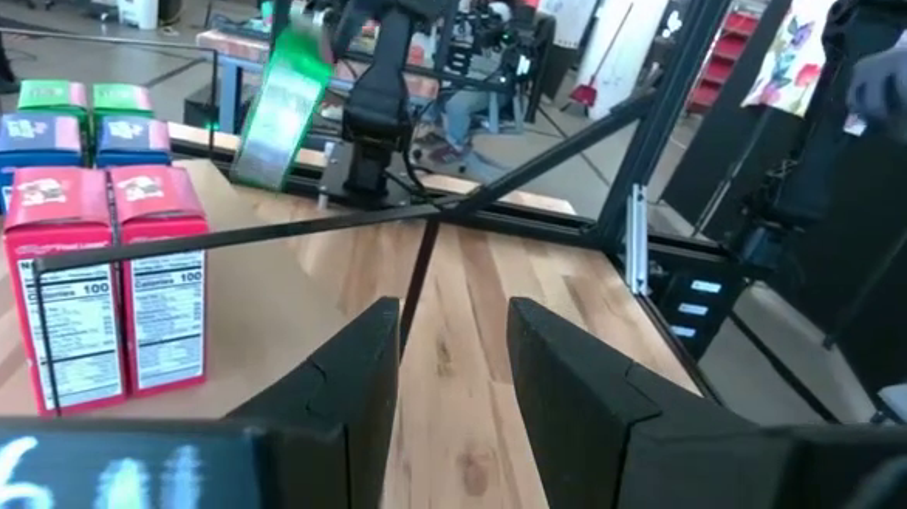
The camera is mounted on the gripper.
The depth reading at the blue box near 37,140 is 29 centimeters.
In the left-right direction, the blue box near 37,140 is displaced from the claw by 23 centimeters left.
